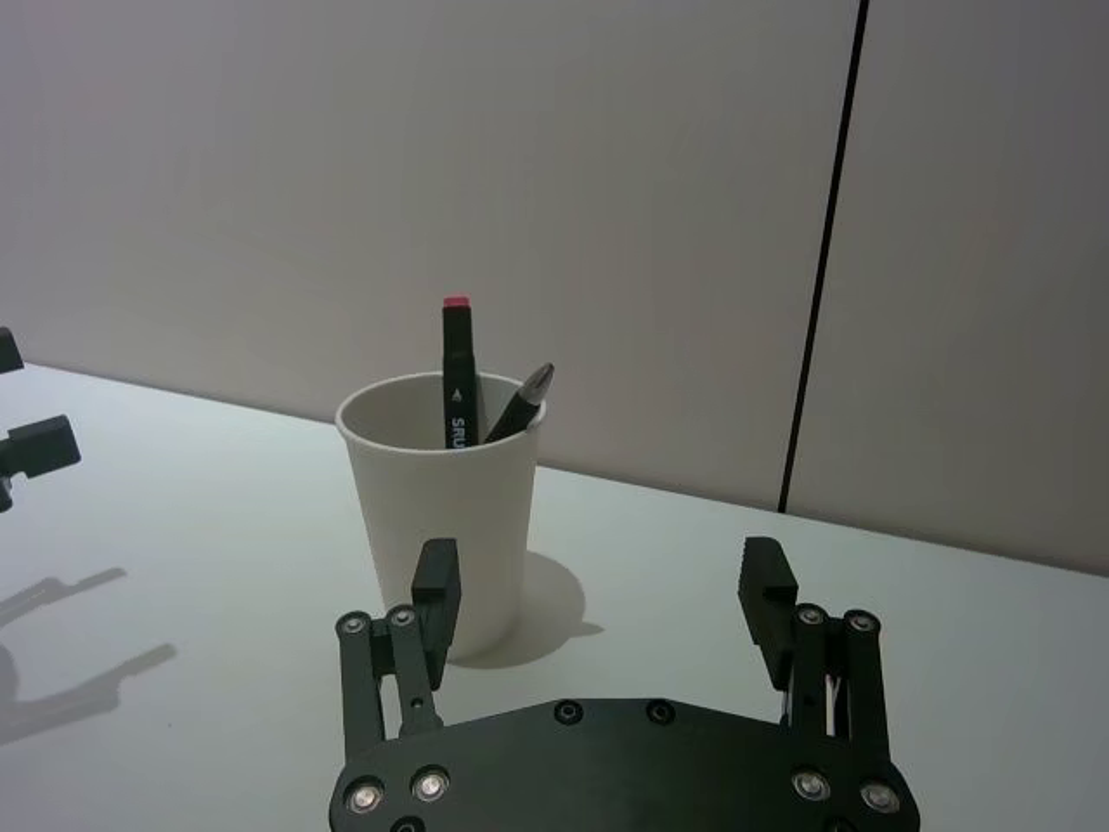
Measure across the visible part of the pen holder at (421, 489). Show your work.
Actual size ≈ 7.2 cm
Edge pixels: (361, 504), (528, 526)
Size in the image = sqrt((528 - 361)^2 + (526 - 504)^2) = 168 px
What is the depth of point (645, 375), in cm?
43.3
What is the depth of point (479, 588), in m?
0.292
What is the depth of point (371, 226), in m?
0.464
